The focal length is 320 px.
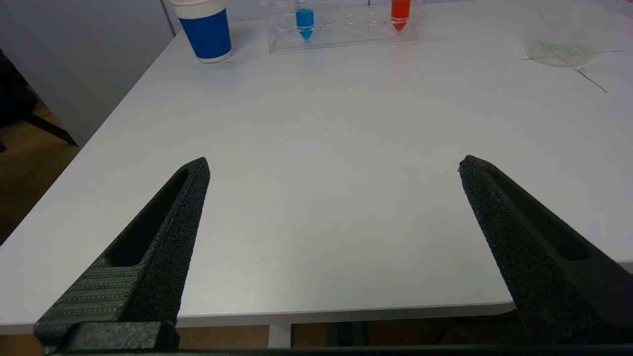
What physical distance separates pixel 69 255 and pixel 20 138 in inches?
86.38

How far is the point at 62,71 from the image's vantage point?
0.81 m

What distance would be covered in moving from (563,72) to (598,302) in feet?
1.48

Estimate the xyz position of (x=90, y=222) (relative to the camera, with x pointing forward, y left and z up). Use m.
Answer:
(0.287, 0.202, -0.042)

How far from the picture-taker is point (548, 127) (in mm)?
325

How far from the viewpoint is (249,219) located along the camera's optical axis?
0.27m

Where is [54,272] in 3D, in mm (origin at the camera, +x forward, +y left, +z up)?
(252, 207, -77)

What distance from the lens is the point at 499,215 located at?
0.10 metres

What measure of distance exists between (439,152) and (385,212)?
0.10 metres

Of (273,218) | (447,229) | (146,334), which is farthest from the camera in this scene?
(273,218)

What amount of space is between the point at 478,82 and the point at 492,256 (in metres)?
0.26

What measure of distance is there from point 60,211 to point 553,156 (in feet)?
1.53

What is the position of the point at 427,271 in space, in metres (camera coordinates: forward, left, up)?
(0.225, -0.081, -0.068)

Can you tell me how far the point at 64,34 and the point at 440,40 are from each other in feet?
2.72

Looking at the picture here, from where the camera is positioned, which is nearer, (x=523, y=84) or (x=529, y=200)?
(x=529, y=200)

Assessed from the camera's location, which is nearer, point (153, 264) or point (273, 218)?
point (153, 264)

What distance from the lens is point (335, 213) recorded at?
0.27 meters

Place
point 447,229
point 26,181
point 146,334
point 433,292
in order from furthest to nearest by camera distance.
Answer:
point 26,181 > point 447,229 > point 433,292 > point 146,334

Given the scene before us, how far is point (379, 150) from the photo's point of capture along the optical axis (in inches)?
12.65

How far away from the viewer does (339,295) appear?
218 mm

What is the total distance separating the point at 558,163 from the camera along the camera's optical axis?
0.29 m

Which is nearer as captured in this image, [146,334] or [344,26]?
[146,334]

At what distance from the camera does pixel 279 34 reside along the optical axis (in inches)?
20.69
